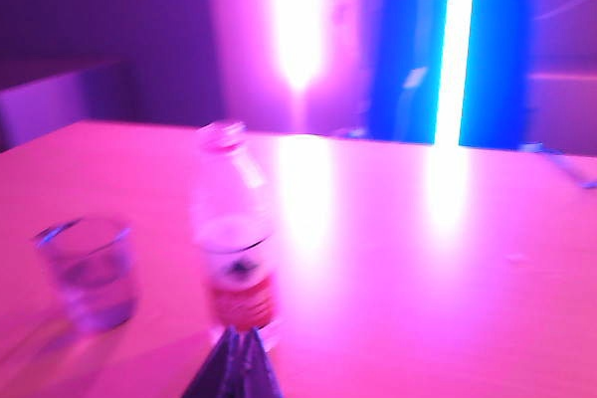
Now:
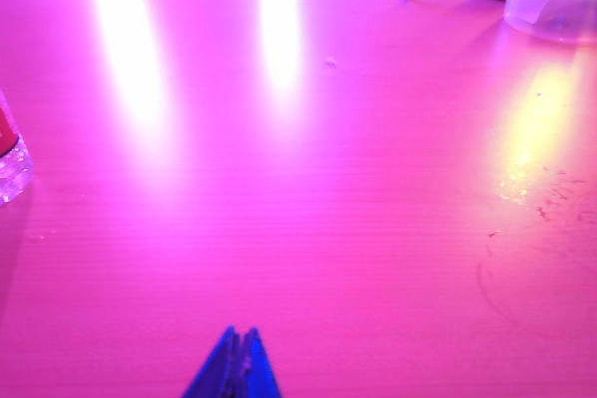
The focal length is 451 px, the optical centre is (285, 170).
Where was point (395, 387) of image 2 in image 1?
out of view
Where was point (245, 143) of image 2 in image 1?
[435, 338]
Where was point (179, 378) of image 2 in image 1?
out of view
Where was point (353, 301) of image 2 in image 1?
out of view
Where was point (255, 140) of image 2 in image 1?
[444, 337]
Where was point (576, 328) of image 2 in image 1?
out of view
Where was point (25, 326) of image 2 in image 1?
out of view
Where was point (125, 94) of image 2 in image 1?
[332, 265]
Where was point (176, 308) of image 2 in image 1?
out of view
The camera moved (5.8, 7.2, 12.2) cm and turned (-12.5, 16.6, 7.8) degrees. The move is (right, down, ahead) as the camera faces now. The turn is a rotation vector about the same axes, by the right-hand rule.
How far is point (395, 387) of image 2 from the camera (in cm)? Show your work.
In image 1: out of view, so can't triangulate
Estimated depth ≈ 20.8 cm
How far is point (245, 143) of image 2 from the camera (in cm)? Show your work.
In image 1: (435, 338)
Lens distortion: small
Without the rotation = (435, 338) rotated by (12.5, -16.6, -7.8) degrees = (308, 216)
Parallax in y = 216 - 143 = 73 px
Pixels from centre = 216 - 170 = 46 px
Depth = (focal length * move down - pixels from centre * move ahead) / parallax = (451 * 7.2 - 46 * 12.2) / 73 = (3247.2 - 561.2) / 73 = 2686 / 73 = 36.8 cm
